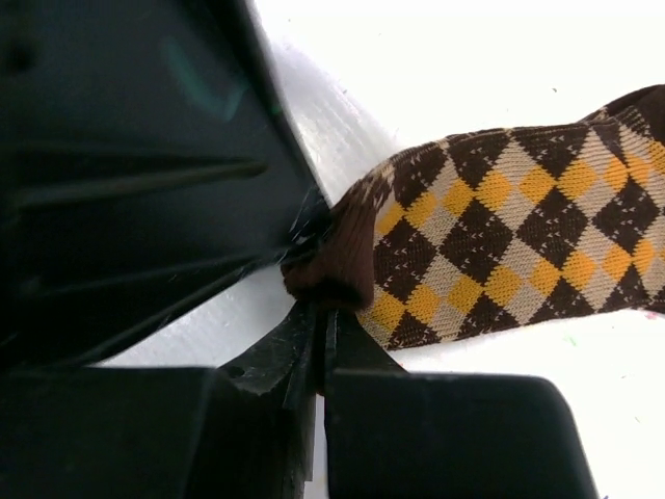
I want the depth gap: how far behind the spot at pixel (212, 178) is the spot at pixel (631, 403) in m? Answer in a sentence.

The additional distance from the camera to the spot at pixel (631, 403), beyond the spot at pixel (212, 178), is 0.099m.

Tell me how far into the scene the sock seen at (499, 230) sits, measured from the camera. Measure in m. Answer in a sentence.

Measured from the camera, the sock seen at (499, 230) is 0.154m away.

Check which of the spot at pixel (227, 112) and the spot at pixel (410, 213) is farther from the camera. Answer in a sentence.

Depth comparison of the spot at pixel (227, 112) and the spot at pixel (410, 213): the farther is the spot at pixel (410, 213).

